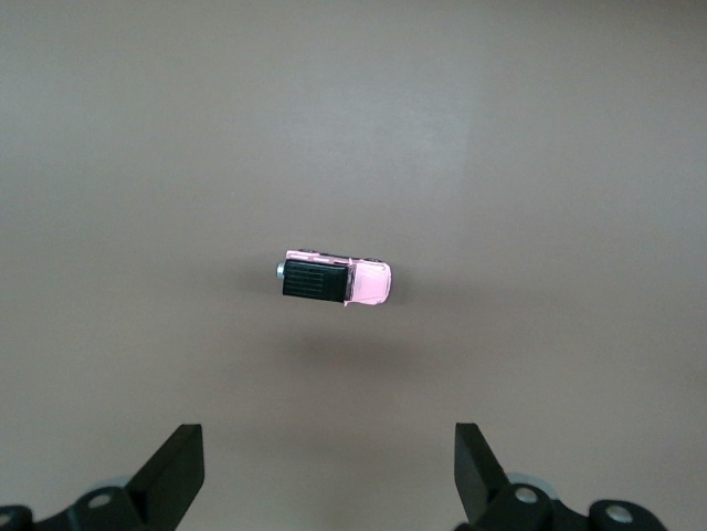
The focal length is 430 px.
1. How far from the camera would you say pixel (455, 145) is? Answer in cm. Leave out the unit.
49.7
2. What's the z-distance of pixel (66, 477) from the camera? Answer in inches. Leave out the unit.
22.8
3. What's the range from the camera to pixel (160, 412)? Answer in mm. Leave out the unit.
558
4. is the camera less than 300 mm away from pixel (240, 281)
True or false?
false
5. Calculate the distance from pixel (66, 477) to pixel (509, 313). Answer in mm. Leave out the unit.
629
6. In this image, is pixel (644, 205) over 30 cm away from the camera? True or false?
true
